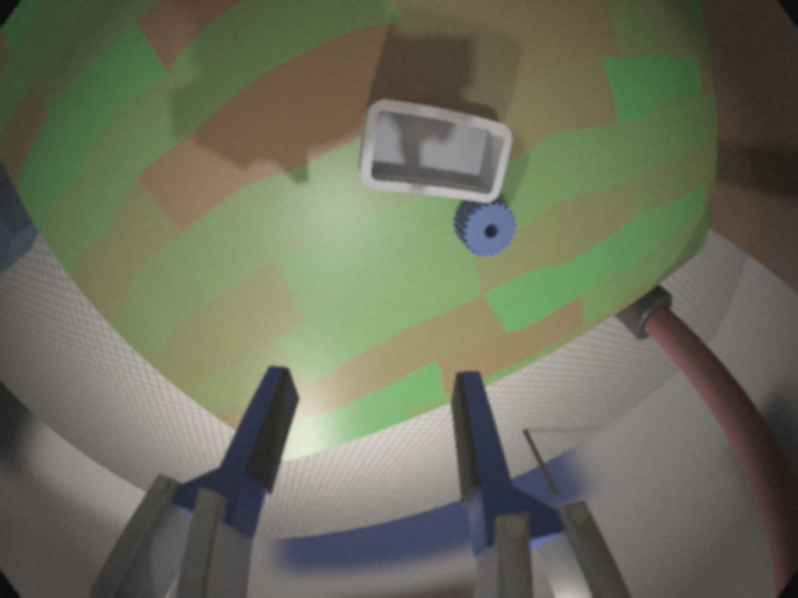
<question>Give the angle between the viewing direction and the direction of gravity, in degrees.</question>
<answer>36</answer>
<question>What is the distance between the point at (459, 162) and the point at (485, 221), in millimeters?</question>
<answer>45</answer>
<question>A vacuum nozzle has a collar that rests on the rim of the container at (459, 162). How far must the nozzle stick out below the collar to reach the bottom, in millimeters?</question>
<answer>25</answer>
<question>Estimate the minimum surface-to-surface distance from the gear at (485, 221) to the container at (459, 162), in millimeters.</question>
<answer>4</answer>
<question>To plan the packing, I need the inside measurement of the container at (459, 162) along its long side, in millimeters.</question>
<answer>78</answer>
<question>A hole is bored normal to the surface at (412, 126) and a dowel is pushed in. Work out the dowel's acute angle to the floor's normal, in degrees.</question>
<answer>0</answer>
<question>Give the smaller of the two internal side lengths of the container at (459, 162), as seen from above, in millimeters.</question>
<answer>42</answer>
